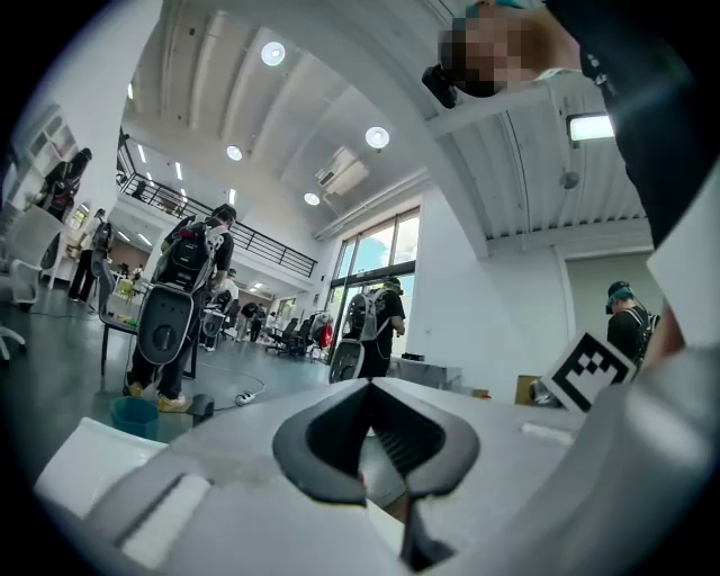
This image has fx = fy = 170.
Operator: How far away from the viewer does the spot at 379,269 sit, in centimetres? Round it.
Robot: The depth is 435 cm.
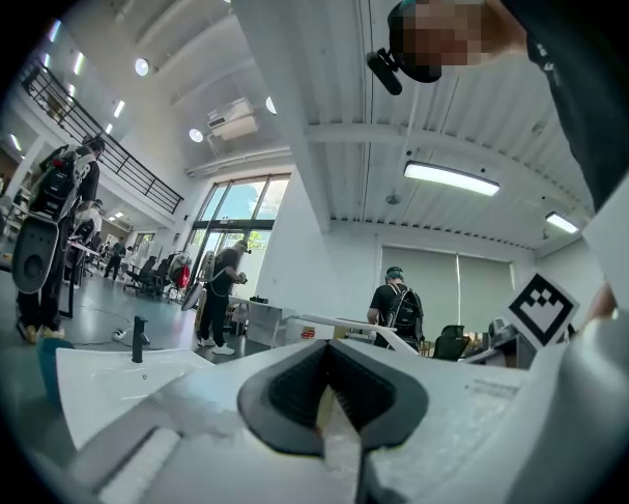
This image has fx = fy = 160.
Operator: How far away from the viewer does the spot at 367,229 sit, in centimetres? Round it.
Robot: The depth is 303 cm.
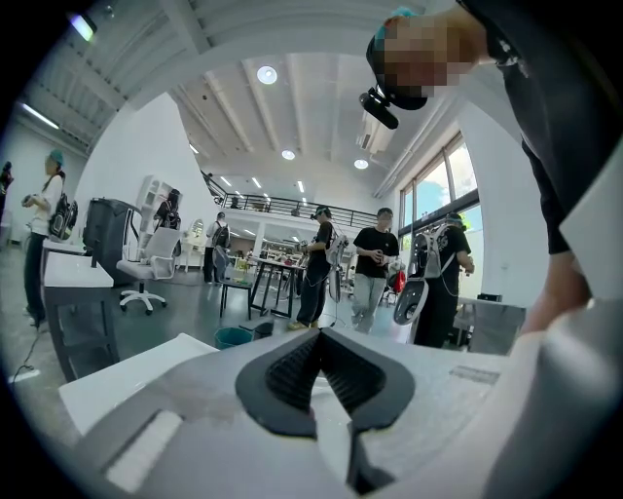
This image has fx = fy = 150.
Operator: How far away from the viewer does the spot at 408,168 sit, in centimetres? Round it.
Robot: The depth is 417 cm.
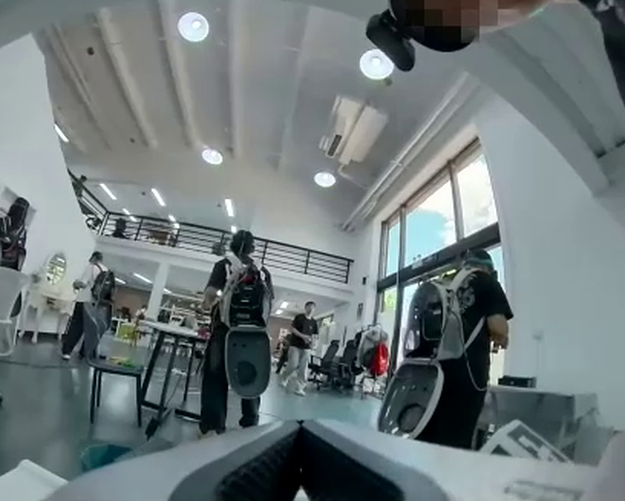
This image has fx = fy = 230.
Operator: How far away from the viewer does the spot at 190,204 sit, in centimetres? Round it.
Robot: The depth is 710 cm.
